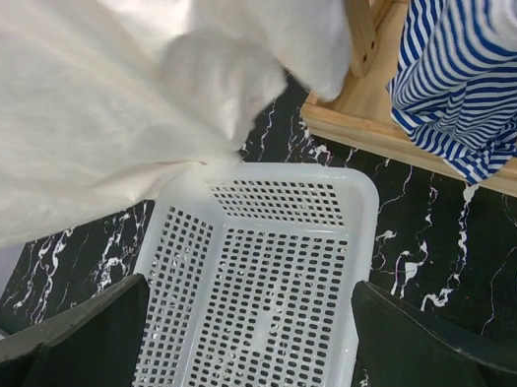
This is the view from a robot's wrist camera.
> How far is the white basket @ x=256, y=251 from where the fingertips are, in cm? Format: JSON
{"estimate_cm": 36.3}
